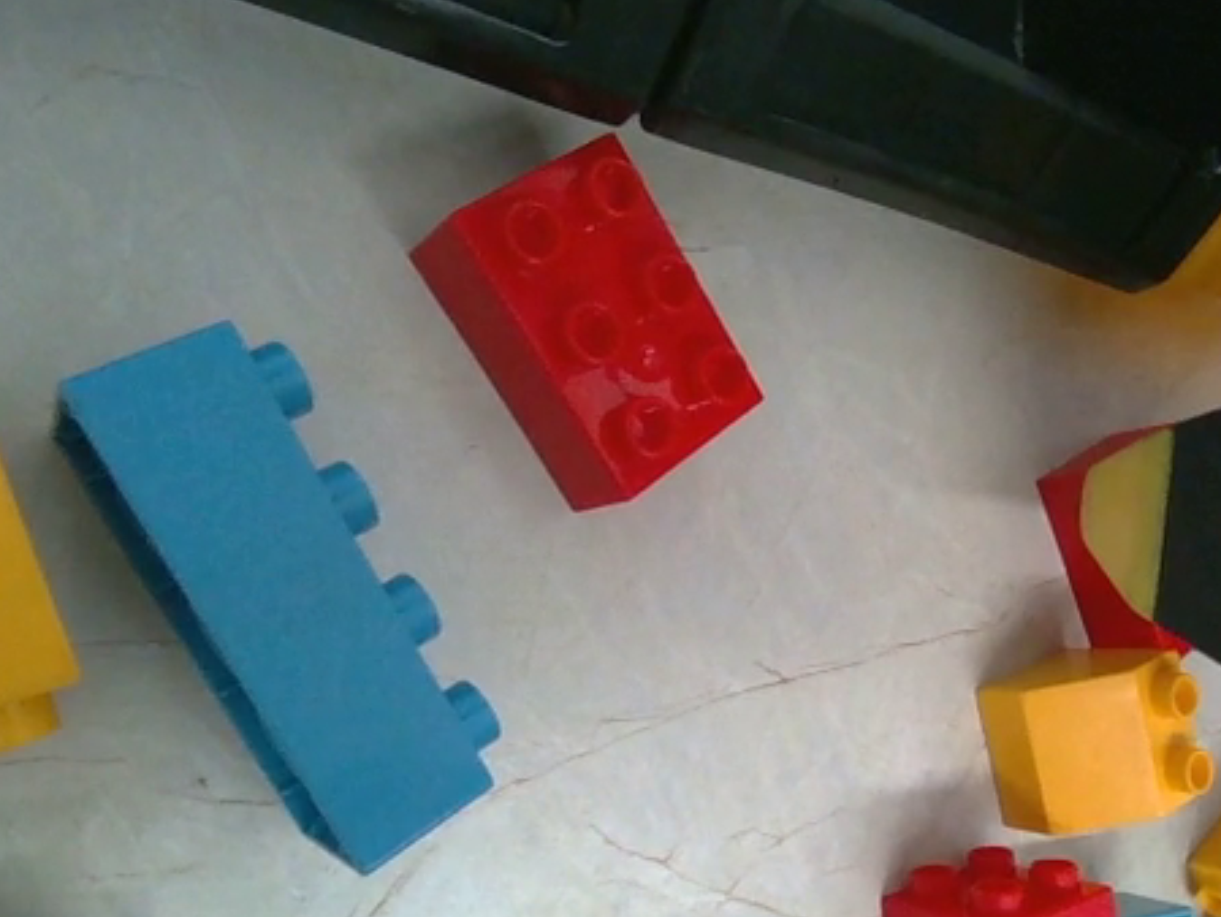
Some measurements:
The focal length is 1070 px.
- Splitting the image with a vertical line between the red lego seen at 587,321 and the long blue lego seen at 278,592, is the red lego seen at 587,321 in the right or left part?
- right
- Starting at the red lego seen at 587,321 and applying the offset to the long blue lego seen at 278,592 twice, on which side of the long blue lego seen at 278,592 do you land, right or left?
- left
